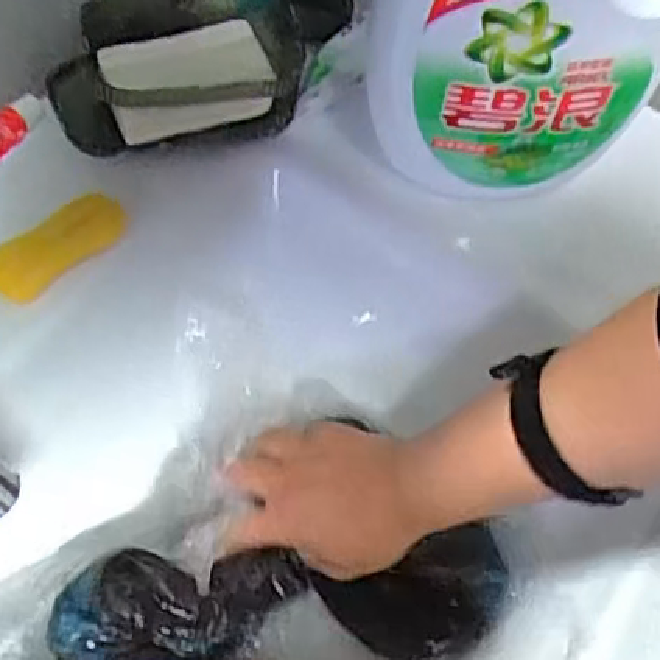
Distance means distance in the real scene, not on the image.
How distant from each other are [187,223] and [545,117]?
226 millimetres

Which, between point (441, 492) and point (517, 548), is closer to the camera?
point (441, 492)

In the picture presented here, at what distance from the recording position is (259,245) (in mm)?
583

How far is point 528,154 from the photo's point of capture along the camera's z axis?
547 mm

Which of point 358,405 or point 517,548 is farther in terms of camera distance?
point 358,405

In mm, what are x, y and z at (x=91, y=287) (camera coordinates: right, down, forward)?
(-145, -26, 539)

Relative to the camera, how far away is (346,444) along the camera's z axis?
1.742ft

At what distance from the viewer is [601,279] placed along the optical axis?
574 millimetres

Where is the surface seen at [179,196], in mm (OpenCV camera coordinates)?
(-95, -84, 561)

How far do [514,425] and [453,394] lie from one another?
6.34 inches

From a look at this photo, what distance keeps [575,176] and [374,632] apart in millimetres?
312

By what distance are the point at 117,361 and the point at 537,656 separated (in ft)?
0.990

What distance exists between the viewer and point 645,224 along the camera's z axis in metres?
0.585

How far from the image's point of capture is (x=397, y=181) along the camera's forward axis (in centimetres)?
58.8

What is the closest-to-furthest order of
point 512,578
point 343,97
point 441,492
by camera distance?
point 441,492 < point 512,578 < point 343,97

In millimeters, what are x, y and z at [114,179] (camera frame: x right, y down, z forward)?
(-133, -92, 547)

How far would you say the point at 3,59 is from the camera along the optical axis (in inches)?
21.23

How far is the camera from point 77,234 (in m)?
0.536

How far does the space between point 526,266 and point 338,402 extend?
153 millimetres

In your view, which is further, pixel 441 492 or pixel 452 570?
pixel 452 570

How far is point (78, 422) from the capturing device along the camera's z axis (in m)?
0.551

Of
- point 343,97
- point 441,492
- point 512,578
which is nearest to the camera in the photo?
point 441,492

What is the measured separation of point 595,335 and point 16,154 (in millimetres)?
365
